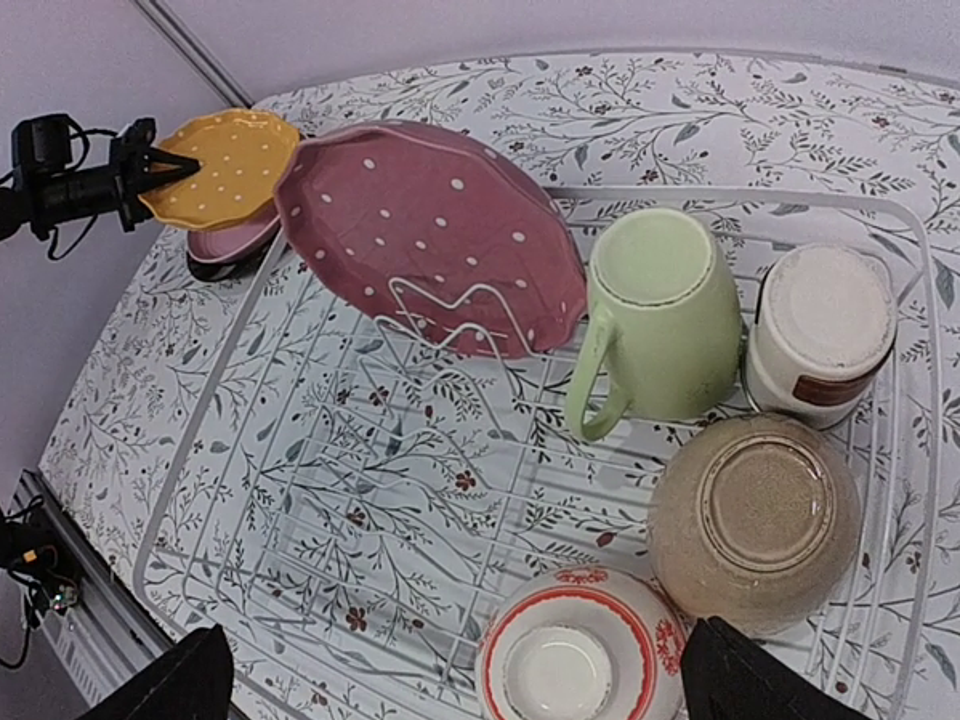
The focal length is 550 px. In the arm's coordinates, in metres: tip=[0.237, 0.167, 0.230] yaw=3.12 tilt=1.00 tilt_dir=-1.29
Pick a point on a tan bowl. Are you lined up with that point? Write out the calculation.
Tan bowl: at (755, 505)
Spot straight below the gripper: (596, 648)
Offset right in the picture ~ 0.074 m
Offset up in the picture ~ 0.049 m
Picture right, in the arm's axes = (cos(yaw), sin(yaw)) = (cos(3.12), sin(3.12)) = (-1.000, 0.022)
Picture up, in the arm's axes = (-sin(yaw), cos(yaw)) = (-0.022, -1.000)
Move = offset right * picture right + offset up * picture up = 0.074 * (-1.000, 0.022) + 0.049 * (-0.022, -1.000) = (-0.075, -0.047) m
New position = tip + move = (0.237, 0.167) + (-0.075, -0.047) = (0.162, 0.120) m
Distance to move = sqrt((-0.075)**2 + (-0.047)**2) = 0.089 m
Lined up (within 0.02 m)? 0.089 >= 0.02, so no
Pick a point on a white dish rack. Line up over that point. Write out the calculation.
White dish rack: at (395, 480)
Spot straight below the gripper: (596, 648)
Offset right in the picture ~ -0.148 m
Offset up in the picture ~ 0.123 m
Picture right, in the arm's axes = (cos(yaw), sin(yaw)) = (cos(3.12), sin(3.12)) = (-1.000, 0.022)
Picture up, in the arm's axes = (-sin(yaw), cos(yaw)) = (-0.022, -1.000)
Move = offset right * picture right + offset up * picture up = -0.148 * (-1.000, 0.022) + 0.123 * (-0.022, -1.000) = (0.145, -0.126) m
New position = tip + move = (0.237, 0.167) + (0.145, -0.126) = (0.382, 0.041) m
Distance to move = sqrt(0.145**2 + (-0.126)**2) = 0.192 m
Lined up already (within 0.02 m)? 0.192 >= 0.02, so no
